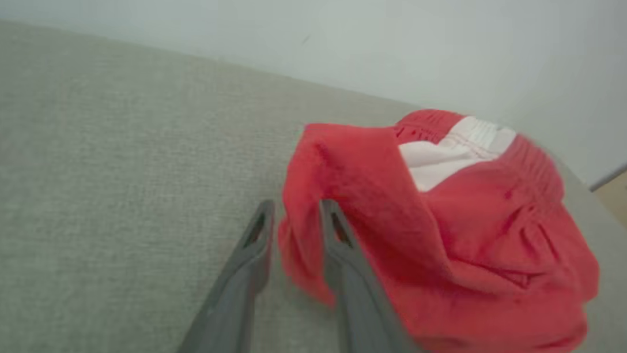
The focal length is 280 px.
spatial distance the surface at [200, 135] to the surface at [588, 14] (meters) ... 0.711
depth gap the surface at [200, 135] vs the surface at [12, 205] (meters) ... 0.085
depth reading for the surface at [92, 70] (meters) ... 0.210
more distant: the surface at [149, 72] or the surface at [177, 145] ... surface at [149, 72]
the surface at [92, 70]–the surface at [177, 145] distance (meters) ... 0.104
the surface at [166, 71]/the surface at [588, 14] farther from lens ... surface at [588, 14]
